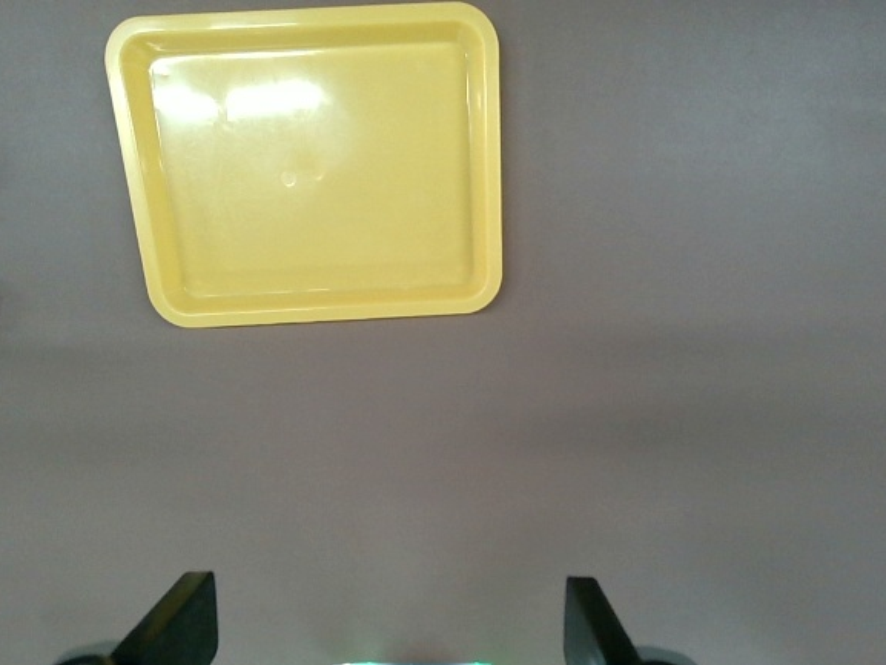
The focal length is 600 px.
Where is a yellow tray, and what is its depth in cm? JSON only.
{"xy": [310, 152], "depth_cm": 55.0}
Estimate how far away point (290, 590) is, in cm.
68.5
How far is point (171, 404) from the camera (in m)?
0.618
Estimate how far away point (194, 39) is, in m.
0.508
